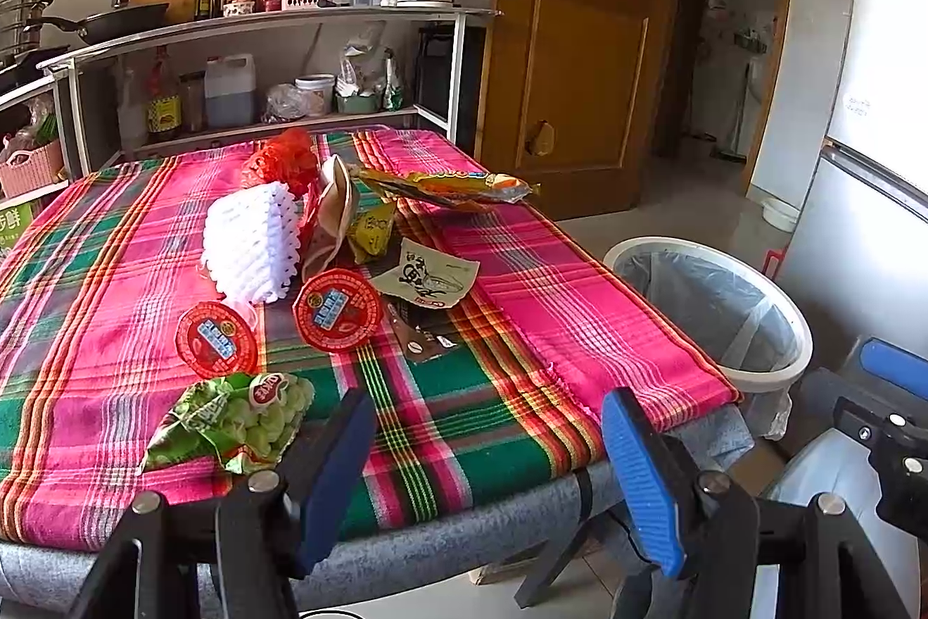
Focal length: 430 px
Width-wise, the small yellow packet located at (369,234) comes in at 34 millimetres.
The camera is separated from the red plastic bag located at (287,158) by 268 millimetres.
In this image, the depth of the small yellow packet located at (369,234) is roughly 291 millimetres.
